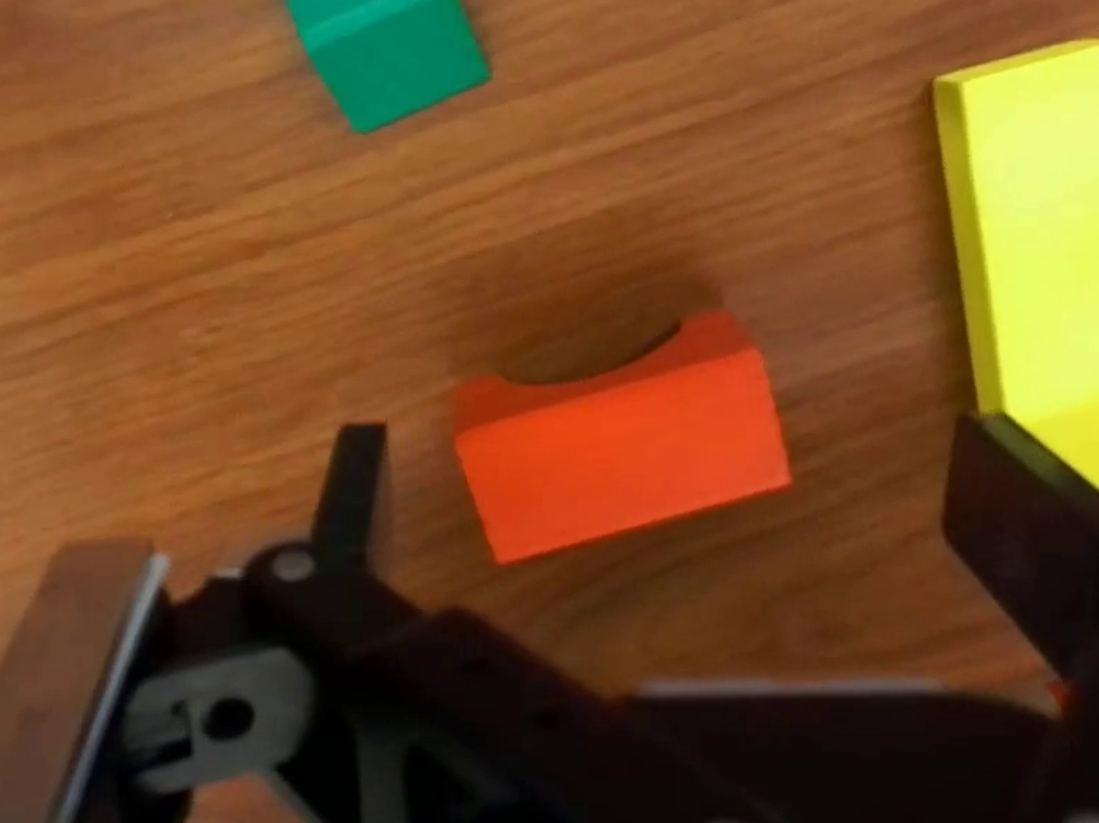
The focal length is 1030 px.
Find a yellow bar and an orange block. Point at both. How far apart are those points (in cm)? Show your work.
Yellow bar: at (1063, 255), depth ≈ 19.8 cm
Orange block: at (632, 460), depth ≈ 20.0 cm
Offset in the image plane ≈ 9.1 cm
Depth offset = 20.0 - 19.8 = 0.2 cm
Straight-line distance = sqrt(offset in the image plane^2 + depth offset^2) = sqrt(9.1^2 + 0.2^2) = 9.1 cm
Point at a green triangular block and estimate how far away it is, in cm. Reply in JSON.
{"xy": [387, 10], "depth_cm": 18.6}
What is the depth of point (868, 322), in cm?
22.3
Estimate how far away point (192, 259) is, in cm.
22.1
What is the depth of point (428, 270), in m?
0.22
